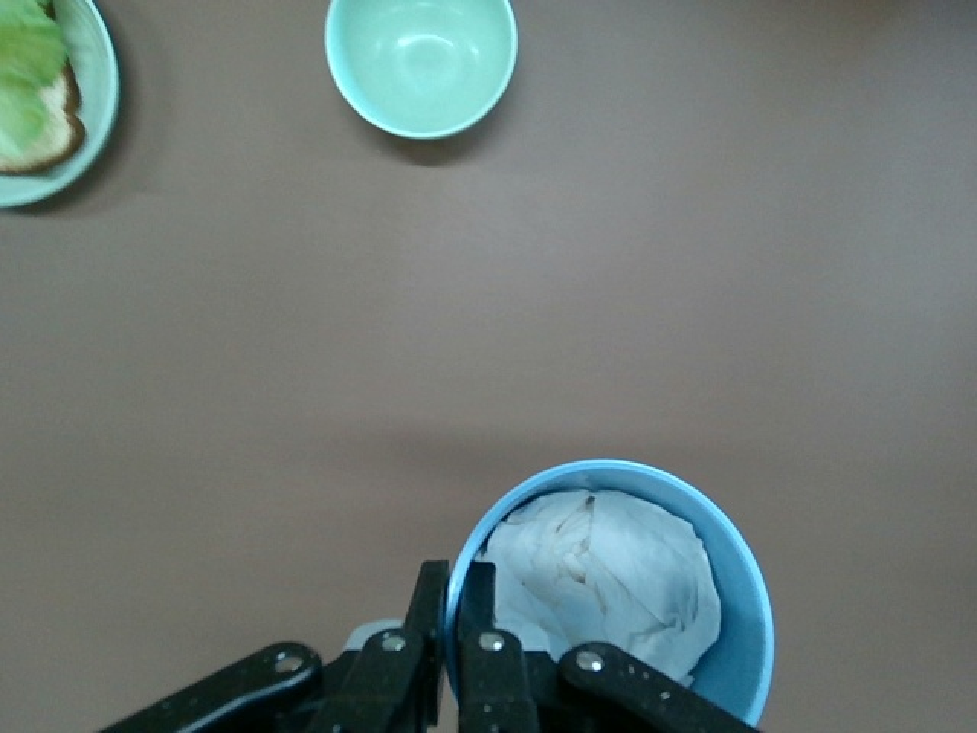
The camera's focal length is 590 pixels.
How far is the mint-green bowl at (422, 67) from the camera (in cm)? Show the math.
Real size ≈ 13.3 cm
Edge pixels: (330, 69), (513, 69)
Size in pixels = 513 - 330 = 183 px
Depth = focal length · real size / size in pixels = 590 · 13.3 / 183 = 42.9 cm
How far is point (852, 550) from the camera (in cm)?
51.2
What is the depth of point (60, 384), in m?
0.493
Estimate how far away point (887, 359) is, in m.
0.495
